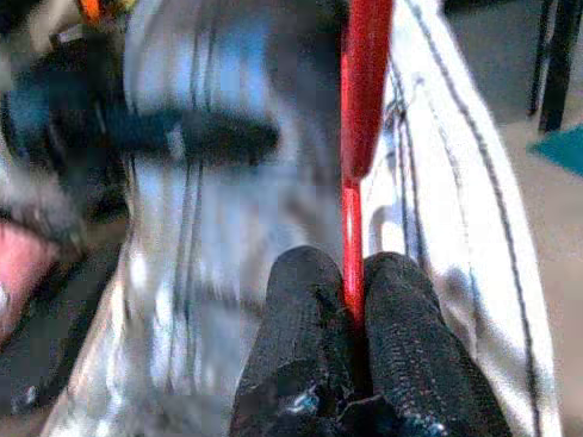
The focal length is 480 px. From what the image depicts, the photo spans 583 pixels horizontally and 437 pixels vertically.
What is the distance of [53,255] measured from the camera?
0.887 metres

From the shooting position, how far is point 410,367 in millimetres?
61

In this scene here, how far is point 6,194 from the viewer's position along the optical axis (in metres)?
0.192

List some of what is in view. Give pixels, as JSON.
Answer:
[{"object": "red hanger", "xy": [361, 111]}]

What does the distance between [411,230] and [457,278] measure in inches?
0.73

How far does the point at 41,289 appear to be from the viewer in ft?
2.881

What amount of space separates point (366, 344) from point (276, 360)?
0.016 meters

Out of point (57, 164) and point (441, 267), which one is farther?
point (57, 164)

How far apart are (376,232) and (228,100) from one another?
0.290ft

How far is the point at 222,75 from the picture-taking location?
183 millimetres

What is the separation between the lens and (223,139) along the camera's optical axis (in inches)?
7.31

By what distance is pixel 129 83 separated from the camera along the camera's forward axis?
19.2cm

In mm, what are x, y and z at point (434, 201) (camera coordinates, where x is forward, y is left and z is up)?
(116, -35, 4)

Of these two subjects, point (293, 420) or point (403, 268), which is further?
point (403, 268)

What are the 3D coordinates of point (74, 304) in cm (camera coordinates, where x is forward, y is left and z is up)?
(86.0, 38.3, -15.2)

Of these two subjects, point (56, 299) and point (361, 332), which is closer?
point (361, 332)

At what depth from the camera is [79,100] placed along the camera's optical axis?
0.185 meters
